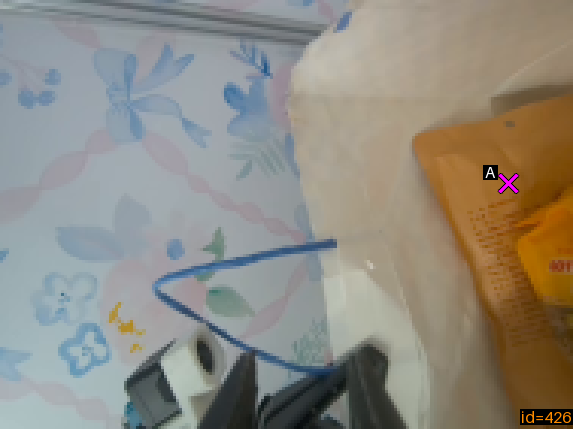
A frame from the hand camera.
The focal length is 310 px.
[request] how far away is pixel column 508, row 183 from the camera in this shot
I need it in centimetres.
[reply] Approximately 20.7 centimeters
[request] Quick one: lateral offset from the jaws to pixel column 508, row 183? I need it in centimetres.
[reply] Right by 13.9 centimeters
